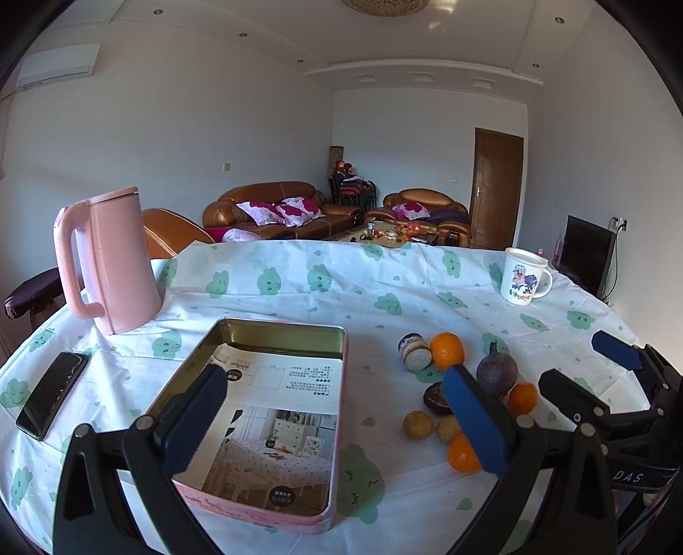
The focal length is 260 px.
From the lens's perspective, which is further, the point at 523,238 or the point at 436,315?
the point at 523,238

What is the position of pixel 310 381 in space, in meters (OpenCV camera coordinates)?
(-0.025, 0.093, 0.260)

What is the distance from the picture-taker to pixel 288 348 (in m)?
0.30

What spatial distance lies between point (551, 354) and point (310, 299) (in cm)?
40.3

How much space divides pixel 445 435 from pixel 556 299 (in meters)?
0.45

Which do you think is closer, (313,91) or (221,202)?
(221,202)

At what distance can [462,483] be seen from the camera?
0.15 metres

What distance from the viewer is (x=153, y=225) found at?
42.87 inches

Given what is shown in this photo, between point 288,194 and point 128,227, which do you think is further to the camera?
point 288,194

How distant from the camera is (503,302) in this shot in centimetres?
44.5

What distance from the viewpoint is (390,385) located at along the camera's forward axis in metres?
0.26

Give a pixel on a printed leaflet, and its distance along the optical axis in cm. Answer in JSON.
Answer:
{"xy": [277, 422], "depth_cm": 21.0}

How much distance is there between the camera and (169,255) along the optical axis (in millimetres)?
1031

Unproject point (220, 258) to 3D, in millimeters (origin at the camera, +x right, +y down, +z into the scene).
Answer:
(-217, -65, 464)

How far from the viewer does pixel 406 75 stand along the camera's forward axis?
9.692 feet

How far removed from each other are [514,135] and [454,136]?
42.71 inches

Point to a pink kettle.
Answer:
(106, 264)

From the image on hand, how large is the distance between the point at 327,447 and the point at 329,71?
4.60 meters

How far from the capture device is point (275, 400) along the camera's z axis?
23.4 centimetres

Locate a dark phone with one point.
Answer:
[51,399]
